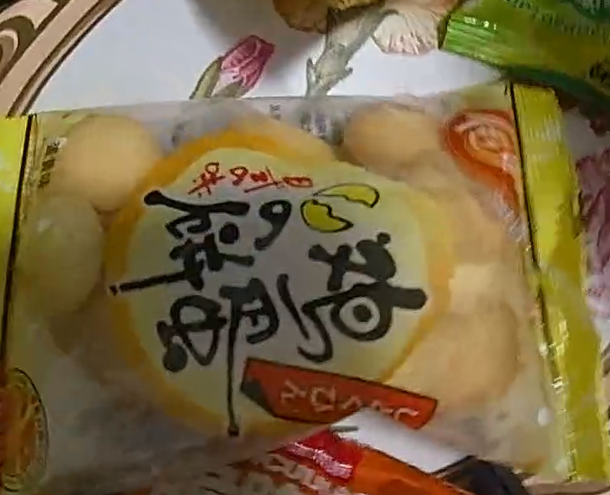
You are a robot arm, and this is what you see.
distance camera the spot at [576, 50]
4.4 inches
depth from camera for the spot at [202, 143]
4.0 inches
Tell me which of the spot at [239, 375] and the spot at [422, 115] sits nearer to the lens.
the spot at [239, 375]
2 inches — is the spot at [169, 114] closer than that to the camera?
no
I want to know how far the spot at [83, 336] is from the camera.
3.4 inches
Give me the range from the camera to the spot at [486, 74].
4.6 inches
